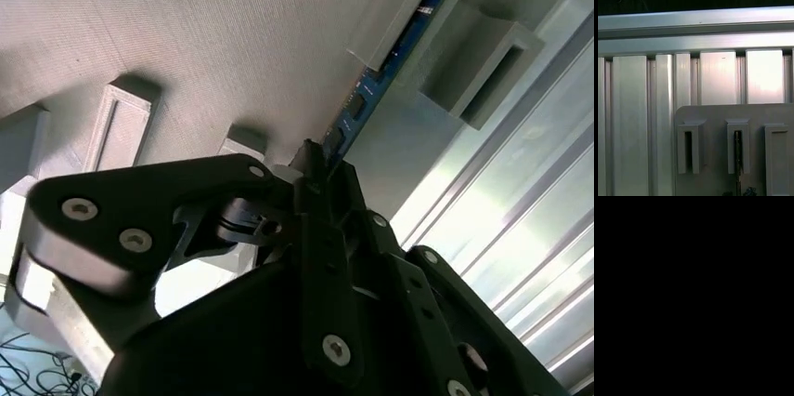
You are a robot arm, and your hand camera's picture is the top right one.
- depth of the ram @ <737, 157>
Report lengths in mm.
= 146
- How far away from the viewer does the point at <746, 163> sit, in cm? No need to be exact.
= 14
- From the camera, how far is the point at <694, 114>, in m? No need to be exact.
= 0.17
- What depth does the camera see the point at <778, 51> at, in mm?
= 169
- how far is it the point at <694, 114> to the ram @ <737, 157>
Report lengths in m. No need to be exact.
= 0.05
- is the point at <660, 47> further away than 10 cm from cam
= Yes.
